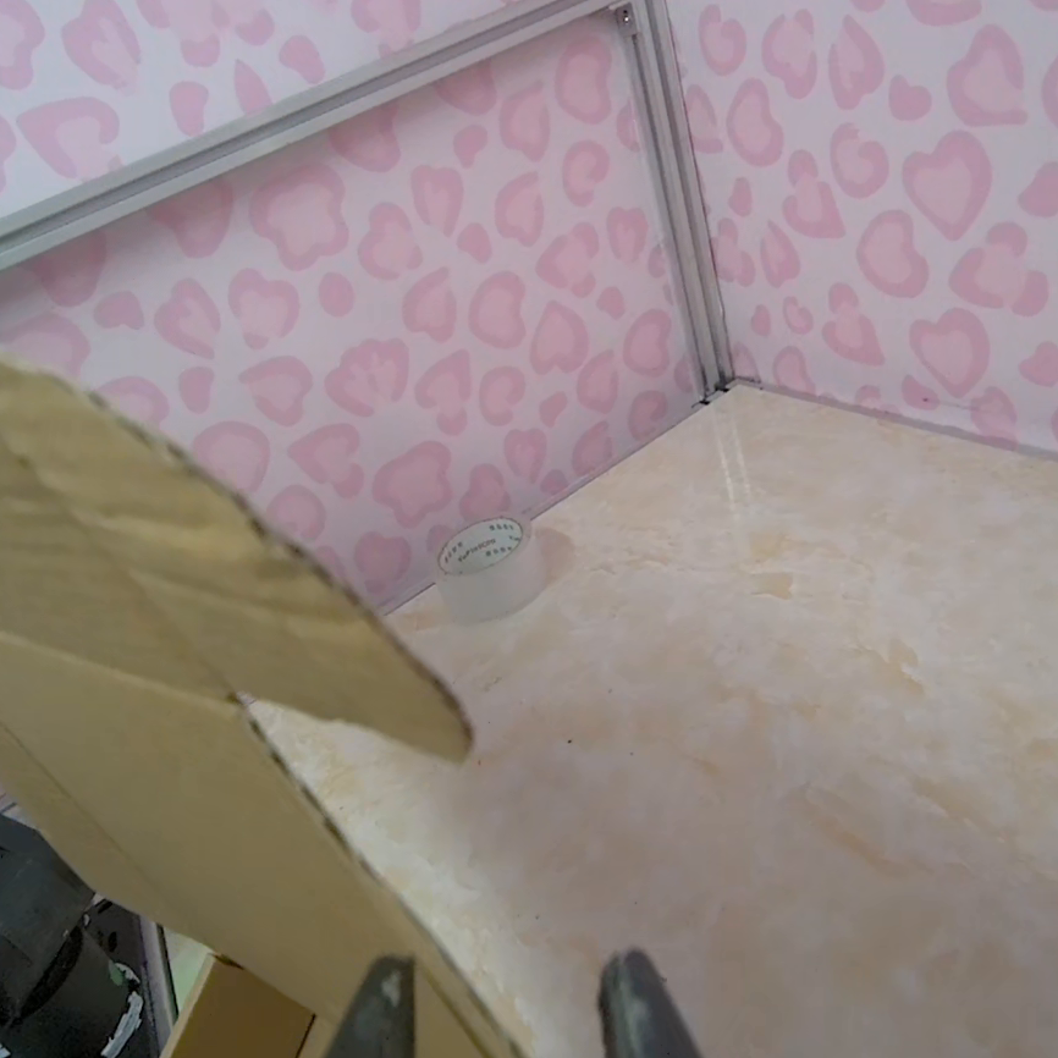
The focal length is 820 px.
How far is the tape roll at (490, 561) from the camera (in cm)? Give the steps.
Real span ≈ 9.1 cm
Edge pixels: (438, 586), (540, 552)
Apparent span = sqrt((540 - 438)^2 + (586 - 552)^2) = 108 px
Distance from the camera = focal length * real span / apparent span = 820 * 9.1 / 108 = 69.1 cm
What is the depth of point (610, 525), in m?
0.764
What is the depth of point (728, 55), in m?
0.756
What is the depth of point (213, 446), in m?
0.746
